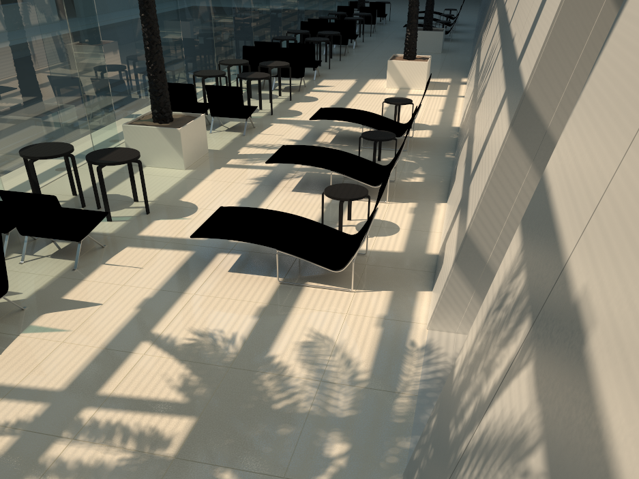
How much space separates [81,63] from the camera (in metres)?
9.91

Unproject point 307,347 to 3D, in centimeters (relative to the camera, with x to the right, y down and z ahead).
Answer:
(-11, 99, 539)

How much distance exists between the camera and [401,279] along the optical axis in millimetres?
6614

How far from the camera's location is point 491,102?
713cm

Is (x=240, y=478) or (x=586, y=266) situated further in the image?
(x=240, y=478)

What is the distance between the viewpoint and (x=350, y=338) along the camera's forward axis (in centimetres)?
552

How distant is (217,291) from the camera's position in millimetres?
6329

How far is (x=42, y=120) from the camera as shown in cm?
918

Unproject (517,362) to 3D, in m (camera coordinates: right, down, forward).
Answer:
(0.74, 0.45, 2.17)

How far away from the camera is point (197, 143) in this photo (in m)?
10.4

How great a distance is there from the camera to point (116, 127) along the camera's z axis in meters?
10.2

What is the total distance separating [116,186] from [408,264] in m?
4.83

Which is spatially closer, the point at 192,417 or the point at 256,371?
the point at 192,417

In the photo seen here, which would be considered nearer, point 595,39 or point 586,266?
point 586,266

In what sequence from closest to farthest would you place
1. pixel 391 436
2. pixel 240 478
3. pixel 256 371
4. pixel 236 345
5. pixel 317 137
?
pixel 240 478, pixel 391 436, pixel 256 371, pixel 236 345, pixel 317 137

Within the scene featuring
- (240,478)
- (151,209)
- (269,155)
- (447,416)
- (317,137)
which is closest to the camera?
(447,416)

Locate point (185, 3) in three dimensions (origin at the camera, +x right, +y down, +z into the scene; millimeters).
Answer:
(-2796, -4846, 13546)

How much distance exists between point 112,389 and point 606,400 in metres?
4.31

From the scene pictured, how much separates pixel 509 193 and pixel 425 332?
4.93 feet

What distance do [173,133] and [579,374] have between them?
29.5 feet

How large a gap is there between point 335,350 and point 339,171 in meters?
3.91

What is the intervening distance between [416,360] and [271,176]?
5.25 metres

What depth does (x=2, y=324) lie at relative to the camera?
18.7ft
